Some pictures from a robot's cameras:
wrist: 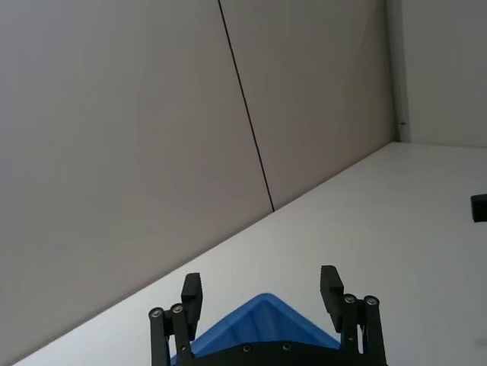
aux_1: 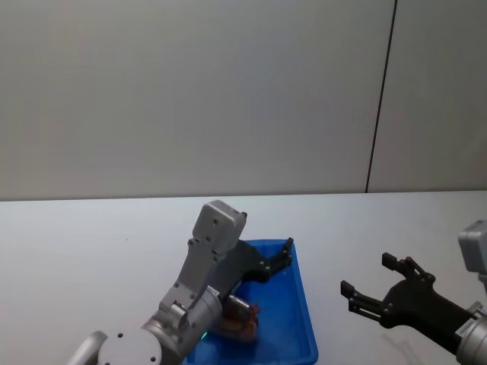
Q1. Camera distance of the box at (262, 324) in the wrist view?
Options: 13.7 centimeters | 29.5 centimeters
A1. 29.5 centimeters

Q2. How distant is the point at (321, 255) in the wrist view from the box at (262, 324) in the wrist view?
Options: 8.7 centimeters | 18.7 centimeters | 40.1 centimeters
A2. 18.7 centimeters

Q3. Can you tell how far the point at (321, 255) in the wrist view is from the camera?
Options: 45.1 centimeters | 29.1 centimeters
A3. 45.1 centimeters

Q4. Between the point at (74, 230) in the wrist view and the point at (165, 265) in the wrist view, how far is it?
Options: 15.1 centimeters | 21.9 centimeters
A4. 15.1 centimeters

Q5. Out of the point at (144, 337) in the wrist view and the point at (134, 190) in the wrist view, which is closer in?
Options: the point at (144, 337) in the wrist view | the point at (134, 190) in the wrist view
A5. the point at (144, 337) in the wrist view

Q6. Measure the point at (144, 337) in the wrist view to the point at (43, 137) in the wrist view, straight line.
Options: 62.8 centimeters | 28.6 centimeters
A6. 28.6 centimeters

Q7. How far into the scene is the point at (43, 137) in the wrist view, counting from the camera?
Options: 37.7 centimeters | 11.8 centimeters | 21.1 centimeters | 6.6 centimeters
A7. 37.7 centimeters

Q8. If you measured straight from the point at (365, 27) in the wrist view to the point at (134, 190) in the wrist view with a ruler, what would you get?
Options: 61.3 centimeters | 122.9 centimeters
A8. 61.3 centimeters

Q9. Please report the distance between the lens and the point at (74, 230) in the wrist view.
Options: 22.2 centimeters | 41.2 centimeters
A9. 41.2 centimeters

